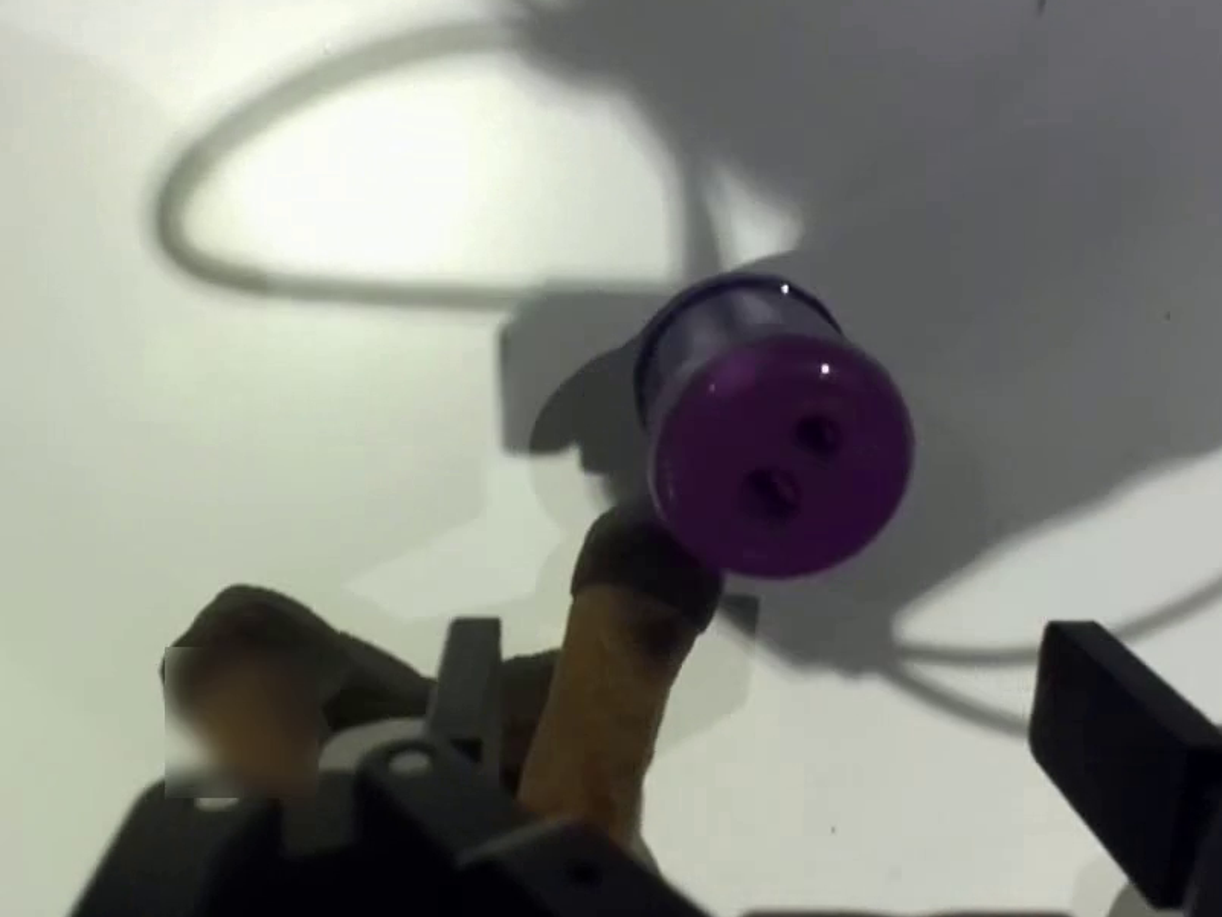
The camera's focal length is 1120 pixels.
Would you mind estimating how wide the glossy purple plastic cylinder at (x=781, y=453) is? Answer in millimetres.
That'd be about 42 millimetres.
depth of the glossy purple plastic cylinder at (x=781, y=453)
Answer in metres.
The depth is 0.183 metres.
